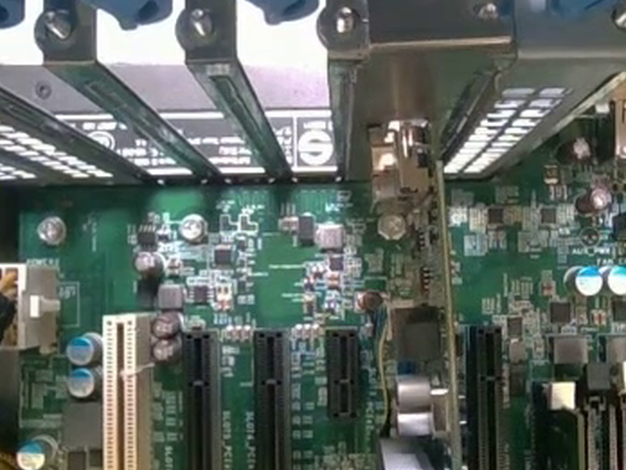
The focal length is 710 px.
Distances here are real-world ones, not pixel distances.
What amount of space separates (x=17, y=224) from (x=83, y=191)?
25 millimetres

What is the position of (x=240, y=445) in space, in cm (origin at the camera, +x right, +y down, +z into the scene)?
(-2.1, 6.2, 20.6)

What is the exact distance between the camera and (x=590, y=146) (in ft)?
0.672

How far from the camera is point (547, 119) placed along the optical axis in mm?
136

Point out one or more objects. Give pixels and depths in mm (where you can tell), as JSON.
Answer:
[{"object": "gpu", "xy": [409, 433]}, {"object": "green motherboard", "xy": [270, 272], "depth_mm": 210}]

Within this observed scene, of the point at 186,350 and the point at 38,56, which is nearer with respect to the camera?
the point at 38,56

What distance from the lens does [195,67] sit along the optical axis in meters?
0.108

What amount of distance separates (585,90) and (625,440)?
0.402 ft

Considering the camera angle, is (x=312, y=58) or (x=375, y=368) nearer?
(x=312, y=58)

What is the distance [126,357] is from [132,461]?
0.094 ft

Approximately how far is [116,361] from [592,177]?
147 mm

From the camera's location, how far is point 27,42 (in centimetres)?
10.9

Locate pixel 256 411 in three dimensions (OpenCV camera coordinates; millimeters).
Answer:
(-16, 51, 203)

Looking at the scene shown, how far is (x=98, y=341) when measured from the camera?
8.18 inches

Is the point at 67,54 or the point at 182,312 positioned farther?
the point at 182,312

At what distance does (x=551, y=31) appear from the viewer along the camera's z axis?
0.330 ft

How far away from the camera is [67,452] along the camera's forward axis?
0.207 m

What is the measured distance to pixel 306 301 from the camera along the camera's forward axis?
0.684ft
